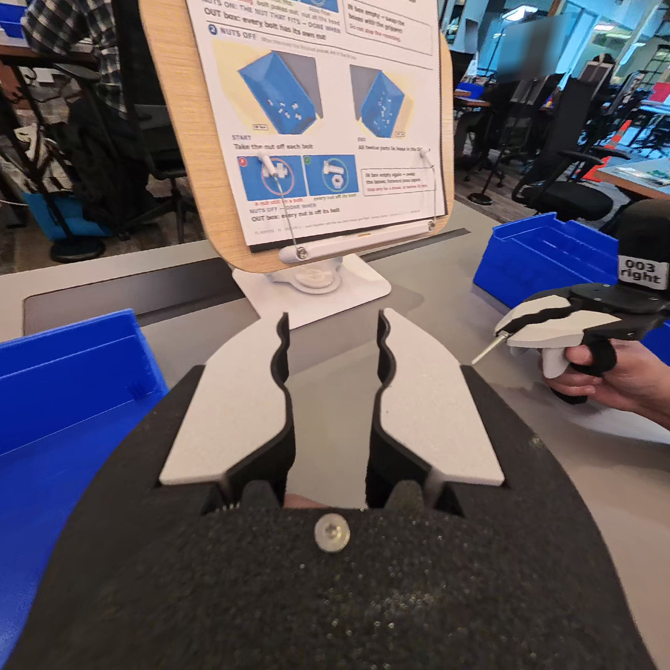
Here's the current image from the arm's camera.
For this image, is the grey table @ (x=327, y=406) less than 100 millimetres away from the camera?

No.

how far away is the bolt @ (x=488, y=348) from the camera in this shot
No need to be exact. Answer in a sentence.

The bolt @ (x=488, y=348) sits about 268 millimetres away.

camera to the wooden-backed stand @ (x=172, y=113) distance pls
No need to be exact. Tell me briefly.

Looks like 221 millimetres.

